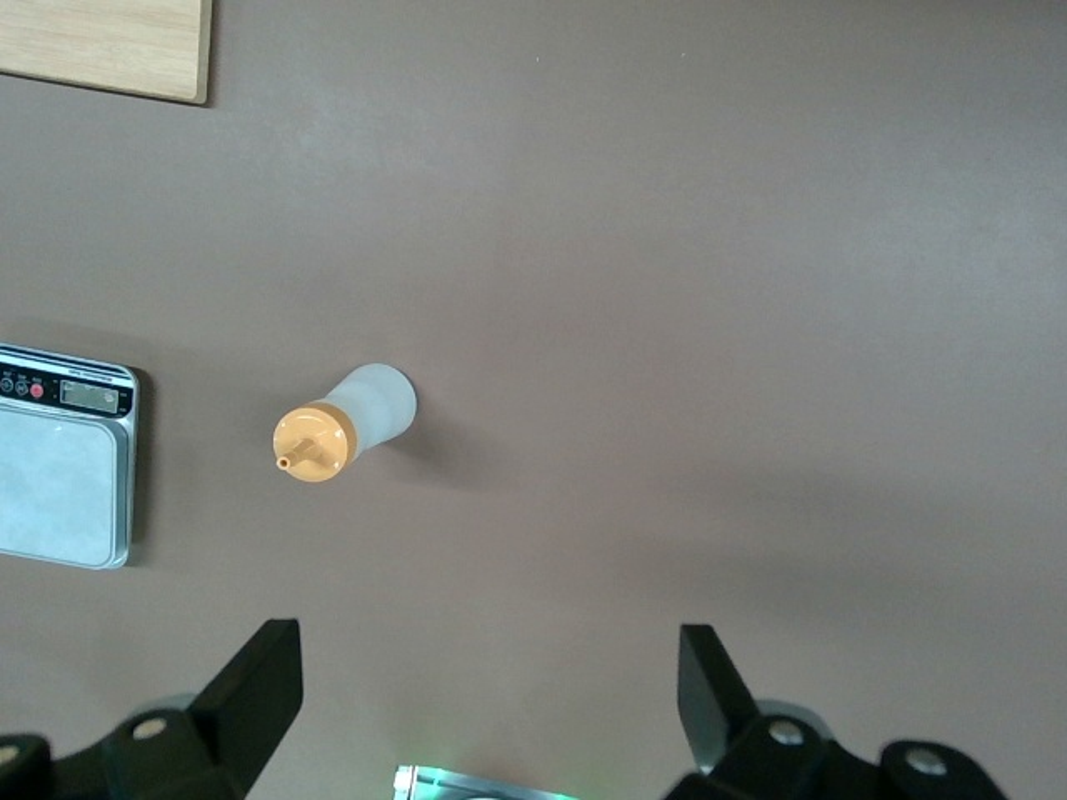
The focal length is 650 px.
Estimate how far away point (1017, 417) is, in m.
0.558
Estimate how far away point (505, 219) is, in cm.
55.5
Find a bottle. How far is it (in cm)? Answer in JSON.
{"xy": [369, 409], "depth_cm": 49.0}
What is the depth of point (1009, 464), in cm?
56.6
